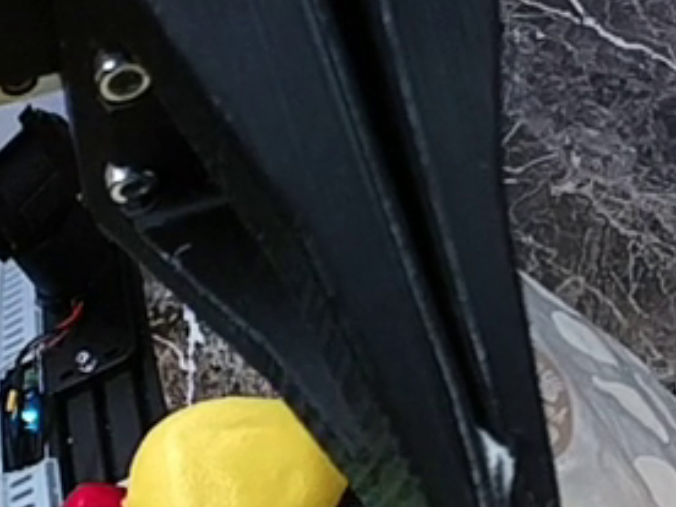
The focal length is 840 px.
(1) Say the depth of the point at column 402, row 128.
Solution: 0.076 m
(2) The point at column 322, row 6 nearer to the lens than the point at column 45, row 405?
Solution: yes
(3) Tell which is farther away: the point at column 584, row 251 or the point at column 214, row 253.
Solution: the point at column 584, row 251
